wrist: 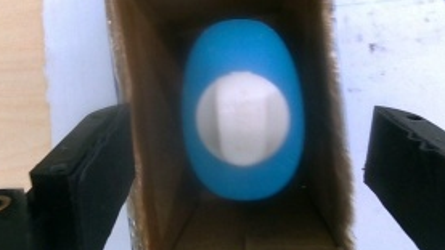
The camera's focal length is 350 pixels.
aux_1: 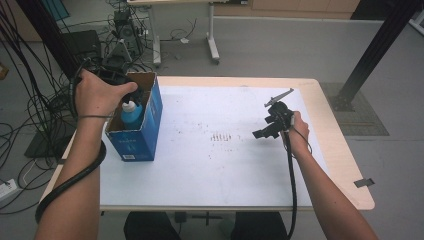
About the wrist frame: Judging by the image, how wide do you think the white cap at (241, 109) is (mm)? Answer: About 31 millimetres.
